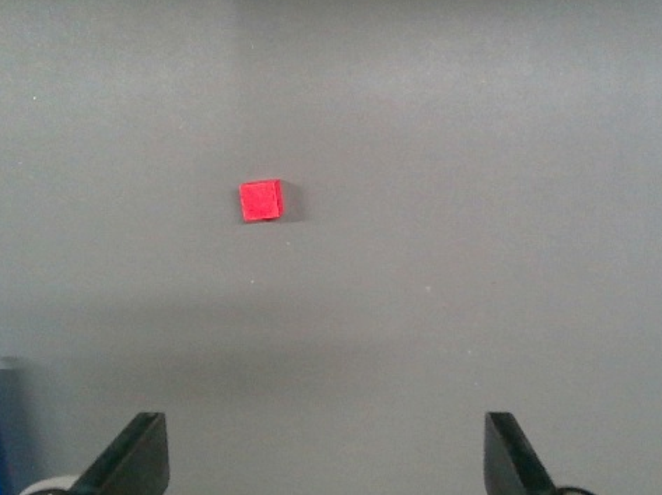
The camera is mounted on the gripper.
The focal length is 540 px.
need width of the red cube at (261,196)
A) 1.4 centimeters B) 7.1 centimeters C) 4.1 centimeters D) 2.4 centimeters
C)
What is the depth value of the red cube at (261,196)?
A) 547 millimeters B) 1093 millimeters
A)
